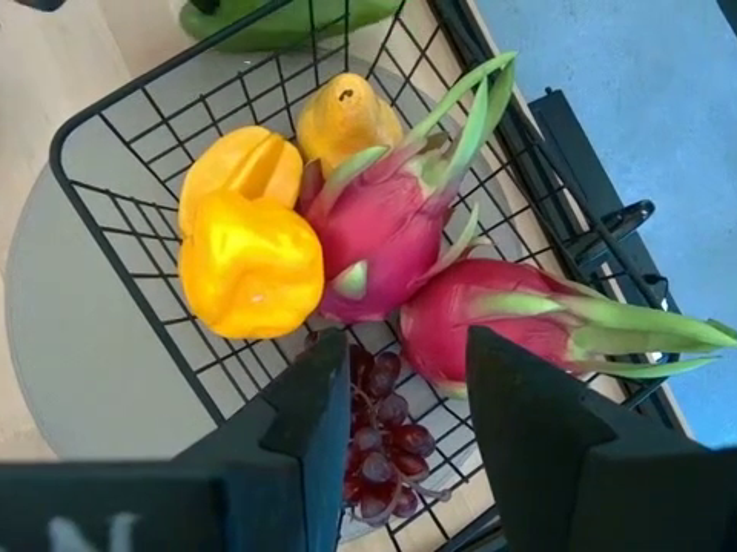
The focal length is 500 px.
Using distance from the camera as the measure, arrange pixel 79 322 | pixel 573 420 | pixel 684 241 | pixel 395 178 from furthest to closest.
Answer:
pixel 684 241 > pixel 79 322 > pixel 395 178 > pixel 573 420

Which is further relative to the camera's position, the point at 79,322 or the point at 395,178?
the point at 79,322

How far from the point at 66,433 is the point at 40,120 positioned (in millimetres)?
226

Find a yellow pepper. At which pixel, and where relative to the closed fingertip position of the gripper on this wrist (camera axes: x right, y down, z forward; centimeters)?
[247, 252], offset (-6.5, -3.0, 13.0)

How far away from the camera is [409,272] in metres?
0.289

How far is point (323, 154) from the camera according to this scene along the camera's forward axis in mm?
325

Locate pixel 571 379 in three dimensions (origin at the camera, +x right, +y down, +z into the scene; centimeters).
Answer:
(3.2, 1.6, 7.9)

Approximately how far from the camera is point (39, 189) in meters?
0.345

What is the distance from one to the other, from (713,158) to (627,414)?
1.483 metres

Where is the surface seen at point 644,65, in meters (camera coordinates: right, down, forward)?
(0.695, -0.534, 1.270)

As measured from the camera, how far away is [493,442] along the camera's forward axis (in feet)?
0.287

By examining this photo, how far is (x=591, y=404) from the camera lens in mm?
72

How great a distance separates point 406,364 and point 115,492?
1.110 feet

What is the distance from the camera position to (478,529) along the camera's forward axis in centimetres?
35.7

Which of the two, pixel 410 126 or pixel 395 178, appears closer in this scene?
pixel 395 178

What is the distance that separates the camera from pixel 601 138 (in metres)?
1.226

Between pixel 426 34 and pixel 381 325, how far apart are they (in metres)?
0.238

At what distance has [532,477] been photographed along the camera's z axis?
0.074 meters
